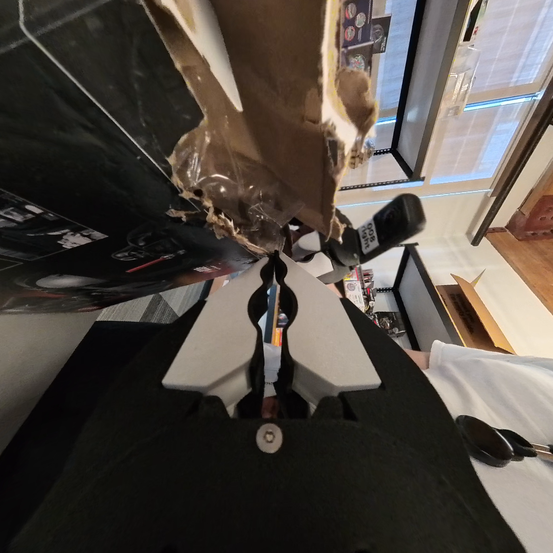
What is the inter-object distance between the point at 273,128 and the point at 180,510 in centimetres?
9.9

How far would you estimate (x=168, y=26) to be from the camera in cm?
10.9

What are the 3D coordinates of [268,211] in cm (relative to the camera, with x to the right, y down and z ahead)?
(-0.4, -3.1, 10.9)

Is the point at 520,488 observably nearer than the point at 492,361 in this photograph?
Yes

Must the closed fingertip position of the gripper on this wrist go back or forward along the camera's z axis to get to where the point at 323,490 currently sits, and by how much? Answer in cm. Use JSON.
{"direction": "back", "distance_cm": 11.0}

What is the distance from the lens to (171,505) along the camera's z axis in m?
0.04

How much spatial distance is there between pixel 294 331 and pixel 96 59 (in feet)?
0.29

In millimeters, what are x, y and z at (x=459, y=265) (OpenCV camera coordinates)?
(1941, -115, 2460)

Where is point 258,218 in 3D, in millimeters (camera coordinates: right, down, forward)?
(-24, -78, 313)

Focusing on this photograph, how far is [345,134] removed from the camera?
0.242ft

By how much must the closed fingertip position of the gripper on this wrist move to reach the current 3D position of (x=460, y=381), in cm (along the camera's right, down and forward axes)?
(24.7, 15.5, 15.9)

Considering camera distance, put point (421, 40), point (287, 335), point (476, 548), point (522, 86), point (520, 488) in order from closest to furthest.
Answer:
point (476, 548)
point (287, 335)
point (520, 488)
point (421, 40)
point (522, 86)

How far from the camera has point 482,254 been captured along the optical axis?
2511 mm

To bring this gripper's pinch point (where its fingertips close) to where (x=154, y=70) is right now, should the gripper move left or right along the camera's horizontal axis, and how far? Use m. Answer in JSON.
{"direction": "left", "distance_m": 0.029}

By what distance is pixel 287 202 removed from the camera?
4.06 inches

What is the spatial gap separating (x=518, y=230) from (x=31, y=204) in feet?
11.89

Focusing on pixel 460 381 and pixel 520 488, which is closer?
pixel 520 488

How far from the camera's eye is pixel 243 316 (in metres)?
0.09

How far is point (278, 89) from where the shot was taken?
7.0 centimetres

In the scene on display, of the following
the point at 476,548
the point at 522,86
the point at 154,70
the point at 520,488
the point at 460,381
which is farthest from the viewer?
the point at 522,86

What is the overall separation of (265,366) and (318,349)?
0.26 metres

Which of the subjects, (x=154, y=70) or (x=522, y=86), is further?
(x=522, y=86)

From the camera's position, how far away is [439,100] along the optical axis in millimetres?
1389

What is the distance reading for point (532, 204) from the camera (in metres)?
2.31

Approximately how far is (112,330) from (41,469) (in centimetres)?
16.0

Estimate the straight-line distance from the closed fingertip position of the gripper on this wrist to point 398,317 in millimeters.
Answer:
2095

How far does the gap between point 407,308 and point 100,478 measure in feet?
8.03
